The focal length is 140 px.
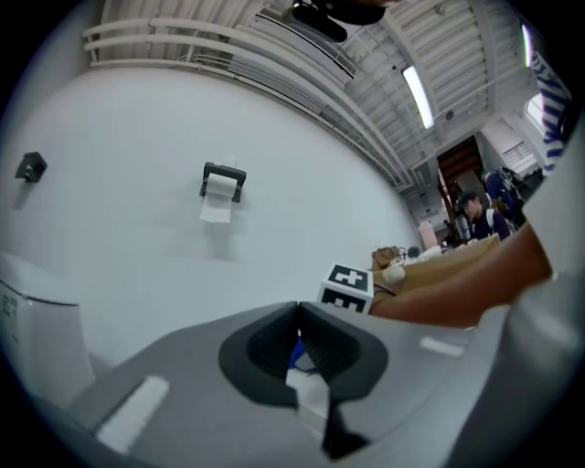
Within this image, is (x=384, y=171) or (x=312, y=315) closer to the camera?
(x=312, y=315)

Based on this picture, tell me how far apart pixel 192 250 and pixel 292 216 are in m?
0.49

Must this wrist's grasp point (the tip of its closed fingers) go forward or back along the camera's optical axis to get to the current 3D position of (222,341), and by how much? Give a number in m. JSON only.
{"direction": "back", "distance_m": 0.058}

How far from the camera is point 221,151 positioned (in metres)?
0.62

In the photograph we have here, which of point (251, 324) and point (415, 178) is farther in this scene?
point (415, 178)

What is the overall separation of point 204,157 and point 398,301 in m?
0.84

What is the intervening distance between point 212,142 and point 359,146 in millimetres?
2270

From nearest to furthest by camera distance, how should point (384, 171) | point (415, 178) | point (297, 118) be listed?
point (297, 118)
point (384, 171)
point (415, 178)

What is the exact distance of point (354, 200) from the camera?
1.25 metres

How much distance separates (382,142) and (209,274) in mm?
2869

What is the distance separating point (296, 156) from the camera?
97.3cm

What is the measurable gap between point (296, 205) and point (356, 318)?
0.74m

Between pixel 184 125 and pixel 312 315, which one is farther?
pixel 184 125

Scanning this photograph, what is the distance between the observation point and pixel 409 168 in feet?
8.58

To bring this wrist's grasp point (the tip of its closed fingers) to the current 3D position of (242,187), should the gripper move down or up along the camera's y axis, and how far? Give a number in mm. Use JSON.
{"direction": "up", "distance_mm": 272}

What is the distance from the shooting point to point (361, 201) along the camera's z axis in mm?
1360

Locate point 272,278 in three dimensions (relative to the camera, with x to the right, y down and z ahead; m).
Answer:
(-0.091, 0.186, 0.549)

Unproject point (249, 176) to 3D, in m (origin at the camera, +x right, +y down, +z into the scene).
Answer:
(-0.236, -0.293, 0.661)

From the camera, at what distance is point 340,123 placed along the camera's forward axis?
167.6 cm

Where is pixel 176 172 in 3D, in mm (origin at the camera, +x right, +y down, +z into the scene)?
(-504, -262, 453)

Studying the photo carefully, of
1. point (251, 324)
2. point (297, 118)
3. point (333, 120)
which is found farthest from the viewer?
point (333, 120)

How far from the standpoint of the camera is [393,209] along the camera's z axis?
217.2 centimetres

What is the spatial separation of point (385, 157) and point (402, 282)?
2.60m

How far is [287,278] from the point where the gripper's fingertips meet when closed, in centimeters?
49.9

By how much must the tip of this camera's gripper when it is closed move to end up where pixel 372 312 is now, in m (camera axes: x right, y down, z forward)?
(0.098, 0.054, 0.048)

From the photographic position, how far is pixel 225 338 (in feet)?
0.18

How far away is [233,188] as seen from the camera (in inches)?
18.79
